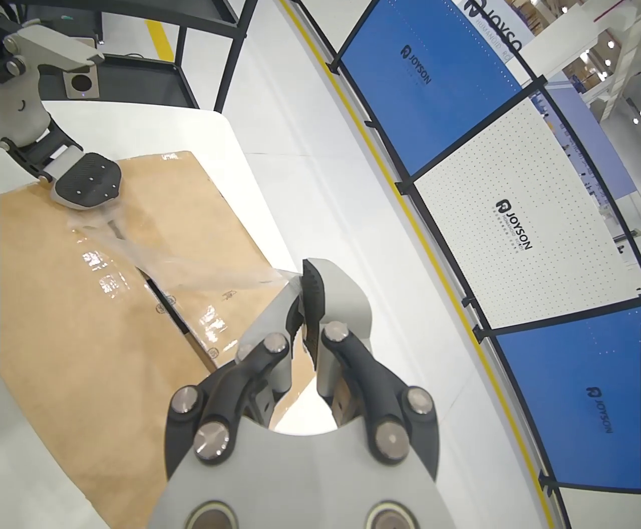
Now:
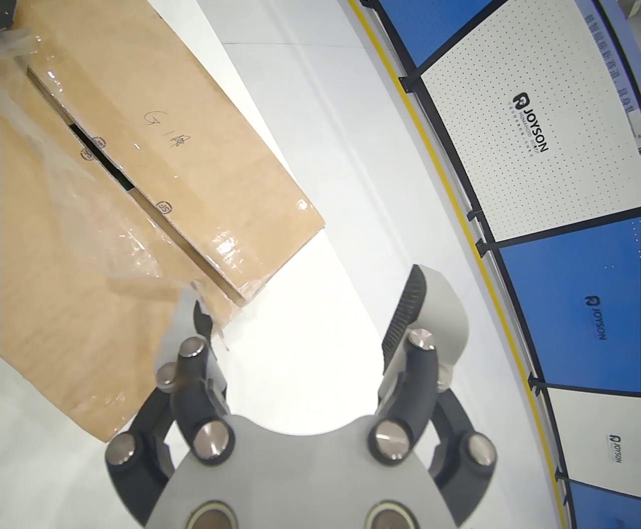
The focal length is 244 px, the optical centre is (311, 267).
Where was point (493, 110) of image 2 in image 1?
[478, 213]
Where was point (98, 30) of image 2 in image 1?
[179, 208]
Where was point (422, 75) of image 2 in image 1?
[415, 182]
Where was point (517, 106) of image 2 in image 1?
[500, 210]
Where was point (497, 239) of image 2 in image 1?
[492, 327]
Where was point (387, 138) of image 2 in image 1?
[385, 231]
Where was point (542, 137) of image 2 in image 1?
[525, 237]
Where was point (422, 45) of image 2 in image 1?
[414, 159]
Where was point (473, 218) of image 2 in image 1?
[468, 304]
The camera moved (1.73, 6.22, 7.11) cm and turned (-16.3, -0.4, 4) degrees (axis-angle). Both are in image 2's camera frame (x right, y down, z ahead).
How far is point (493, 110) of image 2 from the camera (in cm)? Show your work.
Same point in image 1: (478, 213)
Lens distortion: too large to triangulate
Estimated depth: about 142.3 cm
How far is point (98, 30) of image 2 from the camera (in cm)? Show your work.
Same point in image 1: (179, 208)
Lens distortion: too large to triangulate
Estimated depth: about 16.7 cm
